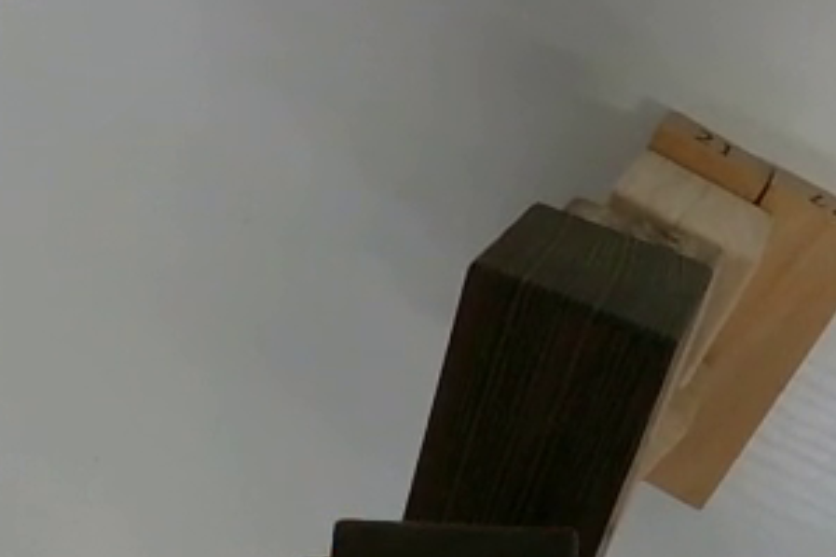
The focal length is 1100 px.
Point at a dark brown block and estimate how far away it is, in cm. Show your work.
Pixel: (577, 309)
Edge pixels: (447, 352), (649, 420)
Size in pixels = √((649 - 447)² + (420 - 352)²) = 213 px
Physical size ≈ 2.9 cm
Depth = focal length · physical size / size in pixels = 1100 · 2.9 / 213 = 15.0 cm
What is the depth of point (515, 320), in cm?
14.8
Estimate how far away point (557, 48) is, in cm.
23.1
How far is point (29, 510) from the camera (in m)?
0.359
